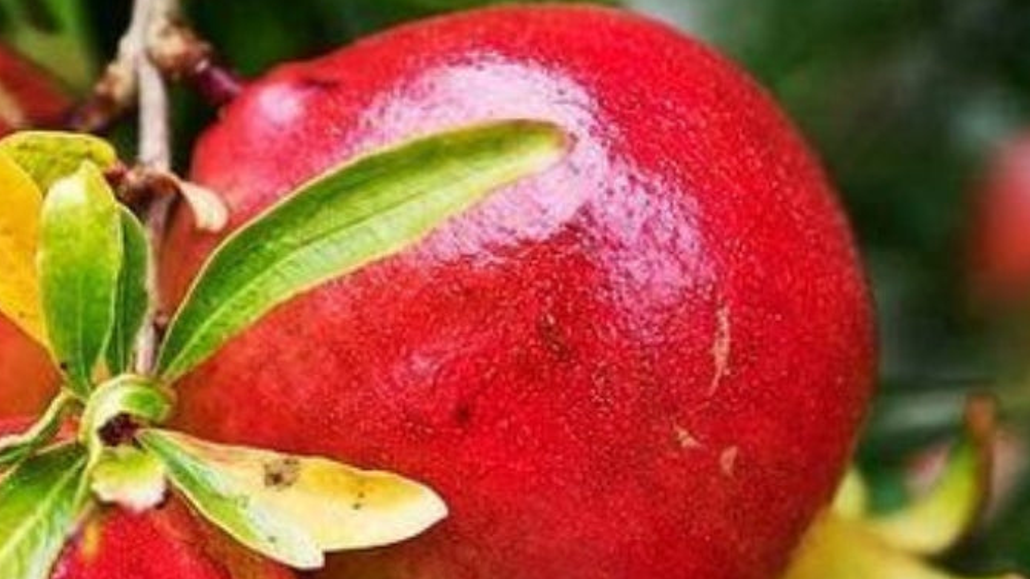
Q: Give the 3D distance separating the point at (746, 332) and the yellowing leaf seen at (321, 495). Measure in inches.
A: 2.3
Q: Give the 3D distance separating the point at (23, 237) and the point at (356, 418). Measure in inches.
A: 1.7
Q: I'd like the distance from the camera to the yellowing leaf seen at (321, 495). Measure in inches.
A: 18.3
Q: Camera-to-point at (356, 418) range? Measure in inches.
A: 19.0
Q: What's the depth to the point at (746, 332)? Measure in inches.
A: 19.3
